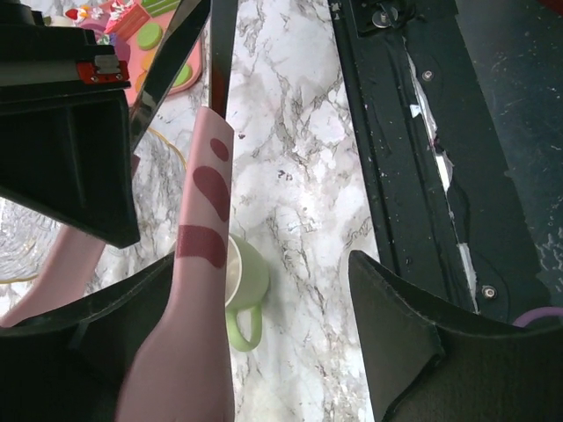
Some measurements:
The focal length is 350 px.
- At what distance from the camera does the spot at pixel (491, 231) appear? No need to be exact.
- Its depth is about 13 in.
- Is the spot at pixel (369, 25) further away from the camera than the spot at pixel (74, 345)?
- yes
- Given 10 in, is the spot at pixel (244, 198) nearer the camera than that?
- no
